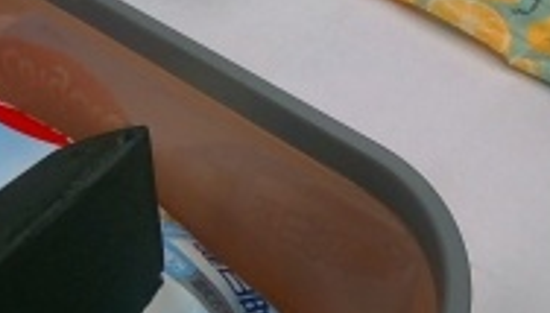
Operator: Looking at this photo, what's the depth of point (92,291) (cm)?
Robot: 7.8 centimeters
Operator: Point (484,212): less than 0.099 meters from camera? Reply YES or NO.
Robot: NO
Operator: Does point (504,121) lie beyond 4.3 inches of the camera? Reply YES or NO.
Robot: YES
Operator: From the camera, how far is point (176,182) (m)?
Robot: 0.203 meters
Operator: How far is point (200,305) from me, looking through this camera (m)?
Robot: 0.166 meters
